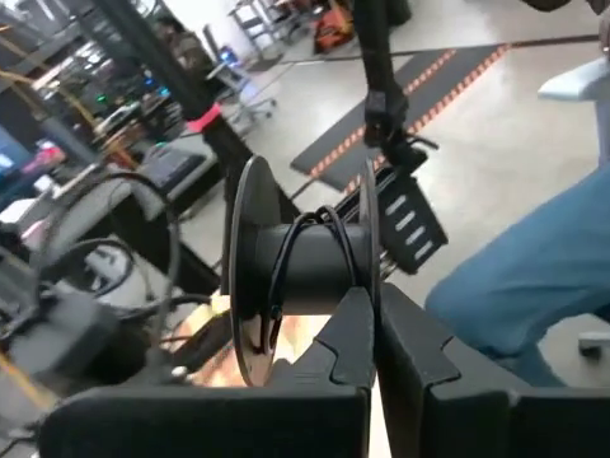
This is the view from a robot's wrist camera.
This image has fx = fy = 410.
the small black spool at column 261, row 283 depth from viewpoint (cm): 13
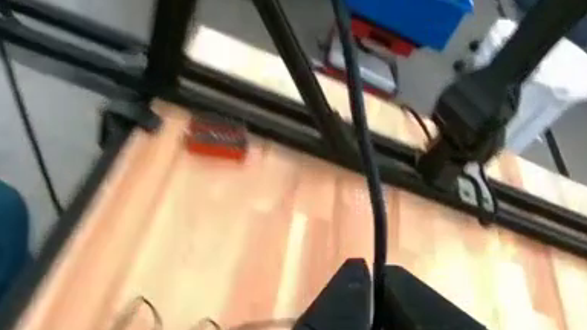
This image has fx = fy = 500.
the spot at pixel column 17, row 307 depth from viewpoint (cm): 38
